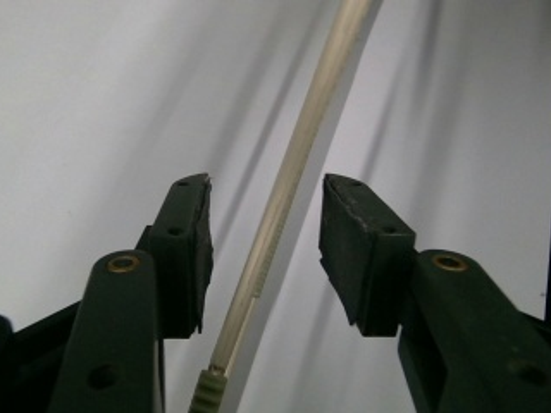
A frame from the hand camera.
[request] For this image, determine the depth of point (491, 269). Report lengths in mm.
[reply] 185 mm, roughly.
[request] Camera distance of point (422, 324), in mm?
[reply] About 77 mm.
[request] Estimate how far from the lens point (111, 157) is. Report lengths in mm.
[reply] 189 mm.
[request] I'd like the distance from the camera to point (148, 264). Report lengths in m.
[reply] The camera is 0.074 m from point (148, 264).
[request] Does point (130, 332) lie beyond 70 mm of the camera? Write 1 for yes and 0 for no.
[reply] 0
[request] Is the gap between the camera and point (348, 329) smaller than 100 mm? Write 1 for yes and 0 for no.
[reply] 0
